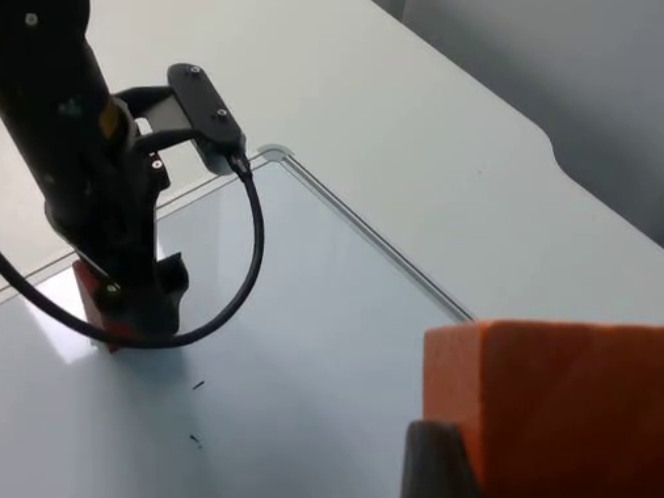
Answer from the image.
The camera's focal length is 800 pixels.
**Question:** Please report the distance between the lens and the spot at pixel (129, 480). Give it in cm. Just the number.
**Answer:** 50

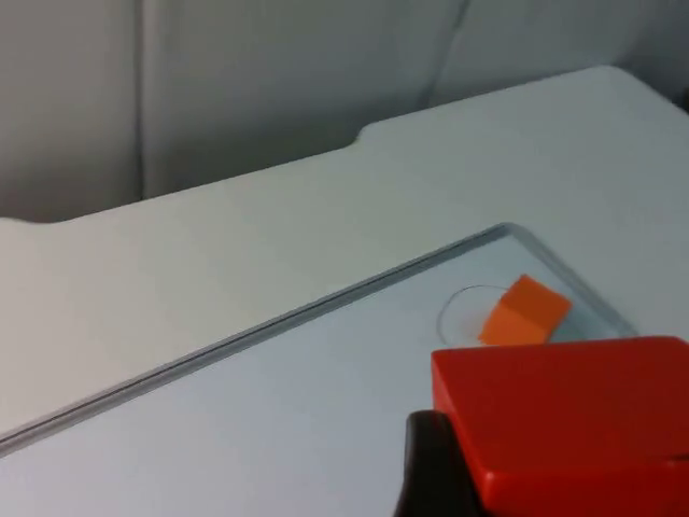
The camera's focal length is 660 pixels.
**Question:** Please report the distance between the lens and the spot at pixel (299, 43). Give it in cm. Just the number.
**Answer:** 69

